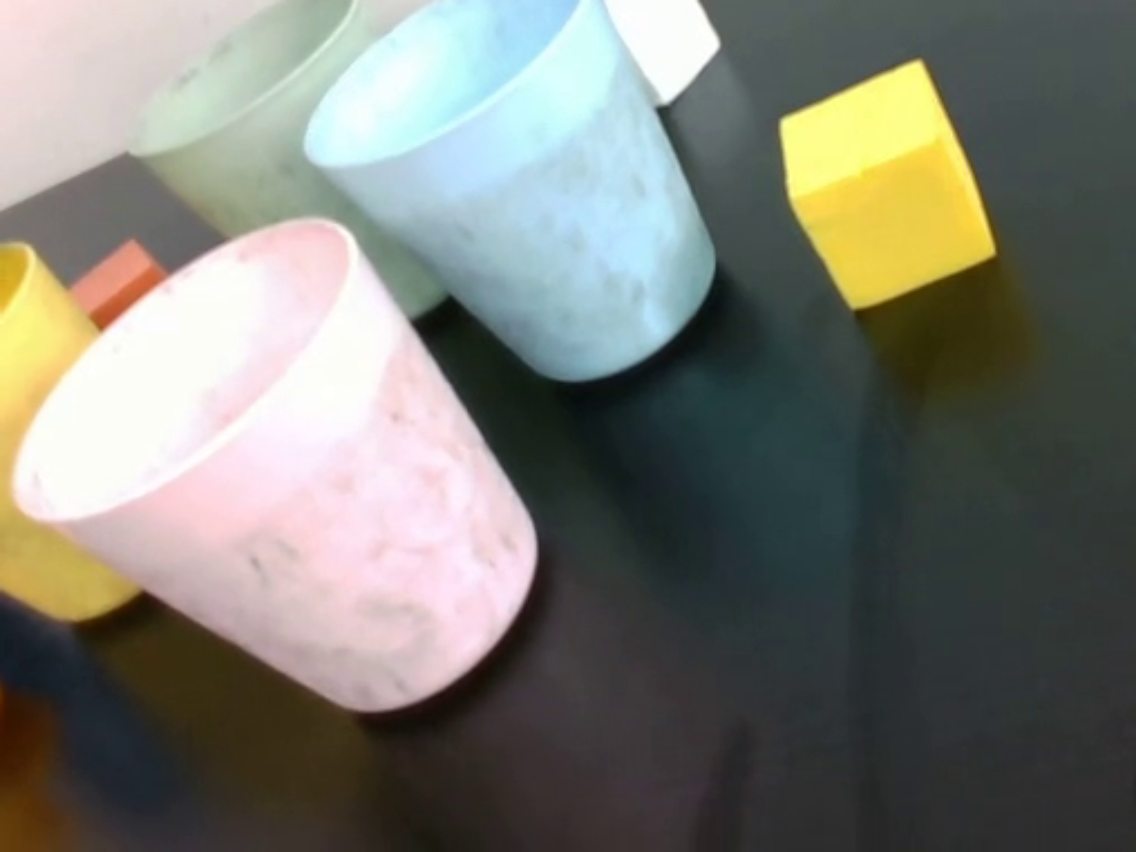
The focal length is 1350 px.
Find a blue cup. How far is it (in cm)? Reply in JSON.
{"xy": [526, 184], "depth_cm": 30.0}
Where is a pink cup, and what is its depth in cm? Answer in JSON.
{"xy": [294, 450], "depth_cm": 24.1}
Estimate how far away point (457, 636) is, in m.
0.28
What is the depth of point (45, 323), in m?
0.34
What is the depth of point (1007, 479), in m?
0.23
